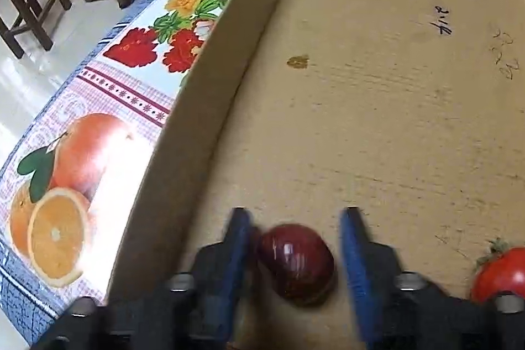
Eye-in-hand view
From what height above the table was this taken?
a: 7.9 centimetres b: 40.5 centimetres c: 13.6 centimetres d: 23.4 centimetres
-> c
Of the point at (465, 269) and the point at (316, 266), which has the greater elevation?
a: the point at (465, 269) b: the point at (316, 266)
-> b
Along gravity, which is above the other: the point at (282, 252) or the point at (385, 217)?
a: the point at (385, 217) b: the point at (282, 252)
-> b
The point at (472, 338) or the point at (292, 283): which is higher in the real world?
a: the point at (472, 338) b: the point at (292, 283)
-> a
